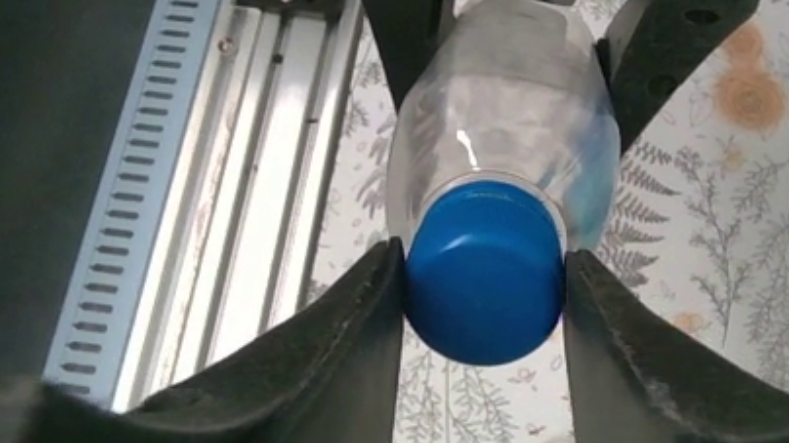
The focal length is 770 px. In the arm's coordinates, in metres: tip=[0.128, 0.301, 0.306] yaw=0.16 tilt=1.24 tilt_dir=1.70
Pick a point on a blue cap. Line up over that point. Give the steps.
Blue cap: at (483, 272)
Where the gripper would land: (483, 265)
Gap right in the picture ~ -0.001 m
Gap up in the picture ~ -0.004 m
Picture right, in the arm's axes = (cos(yaw), sin(yaw)) = (cos(0.16), sin(0.16)) = (0.987, 0.159)
Picture up, in the arm's axes = (-sin(yaw), cos(yaw)) = (-0.159, 0.987)
Move = gap right * picture right + gap up * picture up = -0.001 * (0.987, 0.159) + (-0.004) * (-0.159, 0.987) = (0.000, -0.004) m
Target = tip + move = (0.128, 0.301) + (0.000, -0.004) = (0.128, 0.297) m
Length of the move = sqrt(0.000**2 + (-0.004)**2) = 0.004 m
Lined up before moving (within 0.02 m)? 0.004 < 0.02, so yes
